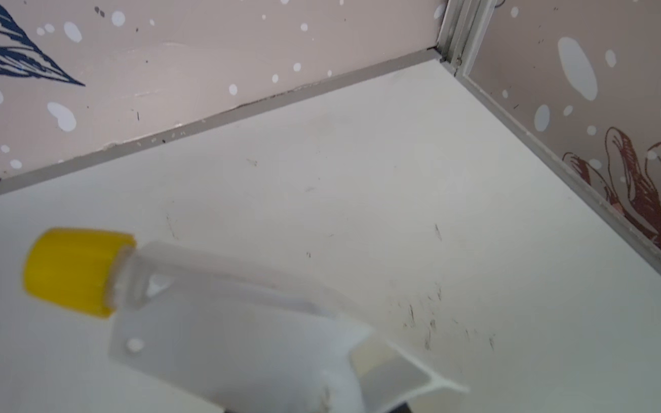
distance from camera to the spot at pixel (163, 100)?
14.0 inches.
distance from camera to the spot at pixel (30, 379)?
8.5 inches.
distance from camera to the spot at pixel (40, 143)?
12.8 inches.
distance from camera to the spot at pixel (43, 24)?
10.9 inches.
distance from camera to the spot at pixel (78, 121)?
13.0 inches.
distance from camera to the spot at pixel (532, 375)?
9.1 inches.
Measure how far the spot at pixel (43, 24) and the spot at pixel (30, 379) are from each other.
10.1 inches.
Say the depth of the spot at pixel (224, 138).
13.4 inches.
